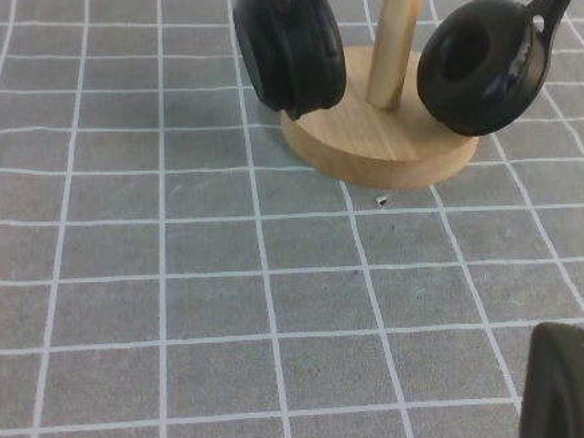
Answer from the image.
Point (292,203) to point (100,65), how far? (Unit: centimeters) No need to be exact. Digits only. 17
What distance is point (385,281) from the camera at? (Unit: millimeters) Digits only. 384
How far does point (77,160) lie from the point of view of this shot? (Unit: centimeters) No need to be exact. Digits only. 44
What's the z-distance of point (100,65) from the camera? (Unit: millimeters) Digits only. 509
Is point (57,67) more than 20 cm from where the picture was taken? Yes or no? yes
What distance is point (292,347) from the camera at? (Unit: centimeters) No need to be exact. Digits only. 35
